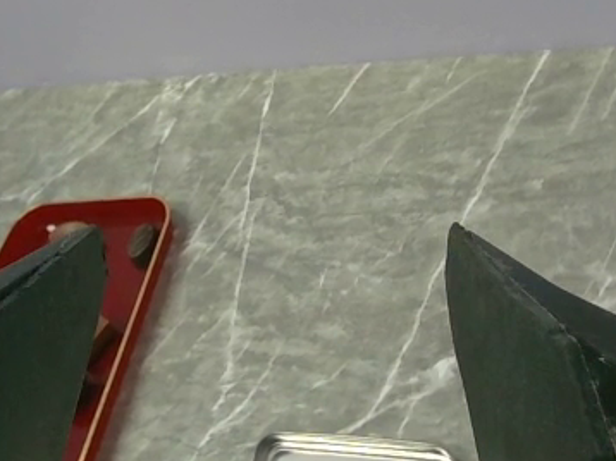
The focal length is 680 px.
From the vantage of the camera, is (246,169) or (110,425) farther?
(246,169)

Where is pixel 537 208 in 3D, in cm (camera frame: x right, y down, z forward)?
(15.1, -1.5, 44.8)

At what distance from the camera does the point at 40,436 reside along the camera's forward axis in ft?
0.38

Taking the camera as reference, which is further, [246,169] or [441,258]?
[246,169]

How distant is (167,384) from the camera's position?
47.0 centimetres

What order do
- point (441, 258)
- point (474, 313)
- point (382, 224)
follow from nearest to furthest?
point (474, 313)
point (441, 258)
point (382, 224)

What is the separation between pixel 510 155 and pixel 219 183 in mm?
234

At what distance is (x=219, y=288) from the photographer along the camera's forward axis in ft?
1.65

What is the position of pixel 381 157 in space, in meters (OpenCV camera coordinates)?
(0.056, -0.057, 0.521)

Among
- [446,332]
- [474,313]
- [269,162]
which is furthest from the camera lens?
[269,162]

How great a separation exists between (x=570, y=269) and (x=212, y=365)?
23.9 centimetres

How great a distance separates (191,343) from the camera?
48.2 cm

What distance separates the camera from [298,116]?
1.900 ft

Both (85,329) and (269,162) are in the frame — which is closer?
(85,329)

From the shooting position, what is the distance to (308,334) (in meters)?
0.46

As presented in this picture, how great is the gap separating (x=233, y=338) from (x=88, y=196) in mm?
229

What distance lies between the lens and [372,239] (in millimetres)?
480

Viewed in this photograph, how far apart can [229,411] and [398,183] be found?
7.82 inches

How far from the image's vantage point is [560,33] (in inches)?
20.16

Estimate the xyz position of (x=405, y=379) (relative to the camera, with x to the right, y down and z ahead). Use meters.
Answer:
(0.058, 0.088, 0.414)

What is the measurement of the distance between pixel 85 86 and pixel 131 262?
0.900 feet

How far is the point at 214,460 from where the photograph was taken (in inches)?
16.83

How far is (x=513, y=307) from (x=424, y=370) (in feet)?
1.06
